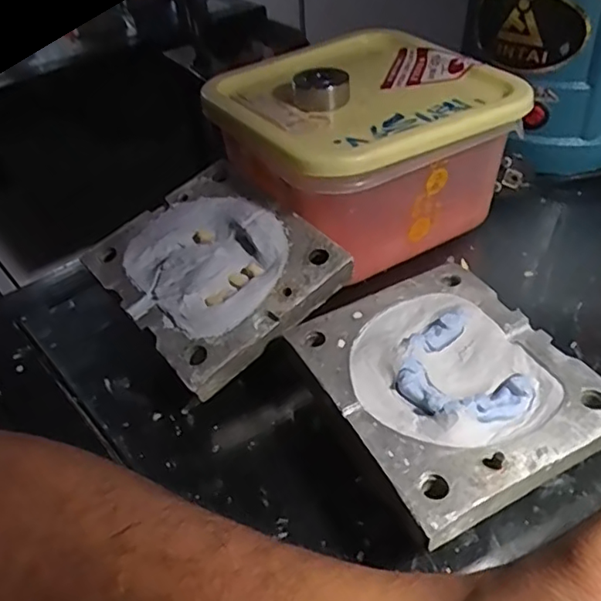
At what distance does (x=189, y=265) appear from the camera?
0.33 meters

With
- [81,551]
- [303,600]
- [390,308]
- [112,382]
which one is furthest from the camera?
[112,382]

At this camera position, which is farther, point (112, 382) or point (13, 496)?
point (112, 382)

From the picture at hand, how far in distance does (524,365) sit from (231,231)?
179 millimetres

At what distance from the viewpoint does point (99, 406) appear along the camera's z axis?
0.34m

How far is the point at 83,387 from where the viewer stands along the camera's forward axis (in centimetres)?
34.7

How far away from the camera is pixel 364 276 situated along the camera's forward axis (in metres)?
0.39

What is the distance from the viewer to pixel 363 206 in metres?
0.34

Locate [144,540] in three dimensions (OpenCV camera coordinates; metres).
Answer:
(-0.052, 0.080, 0.195)

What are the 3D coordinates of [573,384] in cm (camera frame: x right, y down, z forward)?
(12.4, 3.8, 26.7)

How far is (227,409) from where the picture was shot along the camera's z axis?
13.08 inches

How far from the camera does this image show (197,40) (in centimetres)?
64.8

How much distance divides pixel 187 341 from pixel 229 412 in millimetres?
52

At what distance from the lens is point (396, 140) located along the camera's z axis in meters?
0.32

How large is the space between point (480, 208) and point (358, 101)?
112 mm

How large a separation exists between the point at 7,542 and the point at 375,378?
164 mm

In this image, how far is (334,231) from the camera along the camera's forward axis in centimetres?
35.1

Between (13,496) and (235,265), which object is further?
(235,265)

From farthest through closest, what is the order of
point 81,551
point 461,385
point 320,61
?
point 320,61
point 461,385
point 81,551

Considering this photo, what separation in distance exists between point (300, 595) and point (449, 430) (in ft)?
0.34

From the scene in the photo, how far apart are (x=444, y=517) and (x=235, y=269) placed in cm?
17.2

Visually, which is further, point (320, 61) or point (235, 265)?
point (320, 61)

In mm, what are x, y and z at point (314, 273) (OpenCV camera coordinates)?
(8, -15, 322)
